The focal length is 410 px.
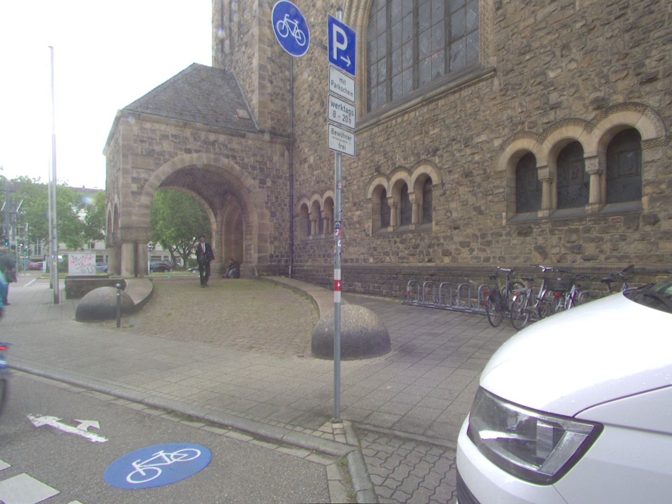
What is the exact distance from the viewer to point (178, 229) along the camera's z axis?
70053mm

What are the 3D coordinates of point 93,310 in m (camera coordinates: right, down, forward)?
(-5.72, 1.33, 9.82)

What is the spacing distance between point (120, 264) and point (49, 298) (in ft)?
13.0

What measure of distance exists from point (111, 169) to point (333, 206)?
37.1ft

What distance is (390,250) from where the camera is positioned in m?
13.6

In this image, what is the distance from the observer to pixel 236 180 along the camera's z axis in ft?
60.5

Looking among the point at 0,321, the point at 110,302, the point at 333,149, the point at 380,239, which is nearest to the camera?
the point at 333,149

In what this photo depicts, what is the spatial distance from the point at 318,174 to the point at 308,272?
4.06 m

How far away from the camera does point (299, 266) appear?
734 inches

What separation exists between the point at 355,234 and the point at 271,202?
539cm

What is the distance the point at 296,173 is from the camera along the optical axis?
19271mm

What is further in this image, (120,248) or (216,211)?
(216,211)

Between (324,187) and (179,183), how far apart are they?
9664 millimetres

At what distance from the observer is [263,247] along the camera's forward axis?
61.2 feet

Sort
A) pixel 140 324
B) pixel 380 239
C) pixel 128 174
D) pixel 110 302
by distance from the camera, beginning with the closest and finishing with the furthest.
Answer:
1. pixel 140 324
2. pixel 110 302
3. pixel 380 239
4. pixel 128 174

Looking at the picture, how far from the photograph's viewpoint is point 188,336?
8.15m

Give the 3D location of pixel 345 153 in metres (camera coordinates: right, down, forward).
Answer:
(0.08, -0.83, 3.65)

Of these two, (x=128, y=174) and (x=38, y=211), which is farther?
(x=38, y=211)

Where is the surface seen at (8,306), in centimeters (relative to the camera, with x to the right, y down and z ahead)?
(-327, 53, 417)

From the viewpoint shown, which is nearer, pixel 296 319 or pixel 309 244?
pixel 296 319

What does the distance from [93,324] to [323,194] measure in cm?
987

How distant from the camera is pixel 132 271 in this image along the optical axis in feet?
51.9

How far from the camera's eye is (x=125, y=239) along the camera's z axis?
1571 centimetres
